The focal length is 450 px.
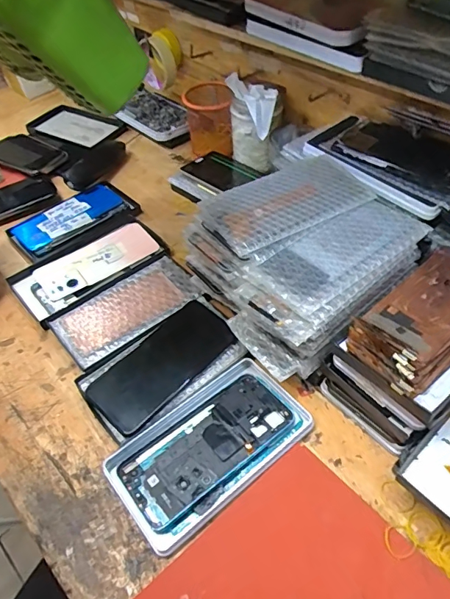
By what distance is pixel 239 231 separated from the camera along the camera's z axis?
43.4 cm

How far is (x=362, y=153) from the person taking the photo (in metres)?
0.52

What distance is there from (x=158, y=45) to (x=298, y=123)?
297 mm

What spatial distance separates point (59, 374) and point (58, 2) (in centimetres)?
35.0

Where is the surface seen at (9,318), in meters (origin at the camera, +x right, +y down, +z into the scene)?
(-0.263, 0.023, 0.549)

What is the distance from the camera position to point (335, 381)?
1.432 ft

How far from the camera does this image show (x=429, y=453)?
378 millimetres

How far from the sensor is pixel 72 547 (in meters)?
0.37

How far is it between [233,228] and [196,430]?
20.2cm

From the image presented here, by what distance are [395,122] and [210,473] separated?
0.46m

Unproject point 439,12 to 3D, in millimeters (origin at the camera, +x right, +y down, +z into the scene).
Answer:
(202, -270, 423)

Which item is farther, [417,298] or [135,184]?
[135,184]

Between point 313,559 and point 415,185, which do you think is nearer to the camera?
point 313,559

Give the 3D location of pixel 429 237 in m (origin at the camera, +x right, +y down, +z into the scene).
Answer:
(0.226, -0.069, 0.496)

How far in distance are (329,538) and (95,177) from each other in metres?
0.61

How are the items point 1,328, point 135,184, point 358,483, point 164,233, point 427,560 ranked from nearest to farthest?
point 427,560 → point 358,483 → point 1,328 → point 164,233 → point 135,184

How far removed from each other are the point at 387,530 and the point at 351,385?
0.12m

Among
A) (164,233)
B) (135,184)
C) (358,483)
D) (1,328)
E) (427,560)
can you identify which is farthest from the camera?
(135,184)

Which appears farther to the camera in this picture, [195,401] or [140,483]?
[195,401]

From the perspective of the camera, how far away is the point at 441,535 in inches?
14.43

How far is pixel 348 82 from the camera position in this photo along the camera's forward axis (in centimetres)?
56.9

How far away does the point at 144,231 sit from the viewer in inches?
25.06

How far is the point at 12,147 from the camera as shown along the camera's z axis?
0.80 metres
